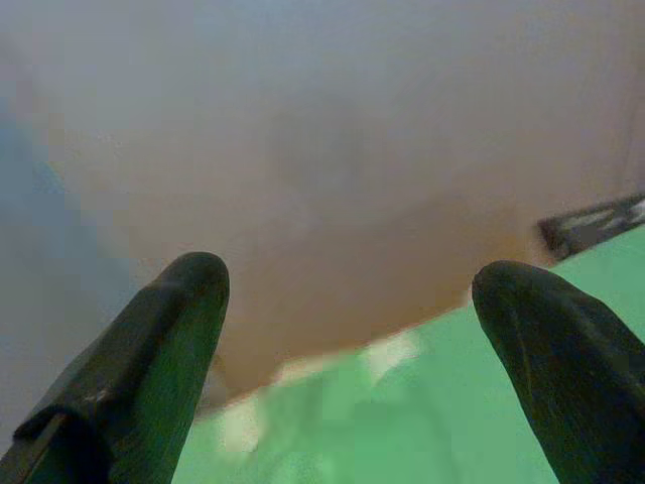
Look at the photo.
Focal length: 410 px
> Compute the norm of the vector from pixel (425,379) to pixel (562,436). Use metres.
around 0.238 m
> Compute the norm of the vector from pixel (373,29) to pixel (299,385). Use metres.
around 0.442 m
> Compute the norm of the vector from pixel (281,116) to pixel (204,344). Use metres.
around 0.526 m
> From this vantage point, how far off is pixel (373,29)? Use metres.
around 0.523 m
> Pixel (562,436) is it farther from camera than pixel (425,379)?
nope
> Could you estimate how much farther pixel (299,385) is from the camera than pixel (204,344)? Use metres.
around 0.240 m
> Depth estimate for pixel (281,116), please. Use metres.
around 0.572 m
> Depth estimate for pixel (276,419), please. Use metres.
around 0.308 m
